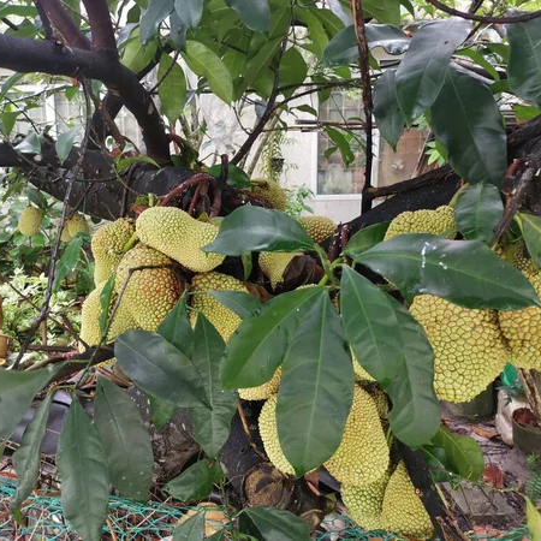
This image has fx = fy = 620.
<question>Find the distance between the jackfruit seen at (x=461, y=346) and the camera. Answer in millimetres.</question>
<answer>~1190 mm</answer>
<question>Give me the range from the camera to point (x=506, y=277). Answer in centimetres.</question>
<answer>~94.8 cm</answer>
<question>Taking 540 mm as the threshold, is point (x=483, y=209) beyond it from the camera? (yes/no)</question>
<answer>Yes</answer>
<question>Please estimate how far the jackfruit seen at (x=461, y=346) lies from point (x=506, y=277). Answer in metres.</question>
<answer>~0.279 m</answer>
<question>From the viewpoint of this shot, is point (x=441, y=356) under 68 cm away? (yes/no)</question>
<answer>No</answer>
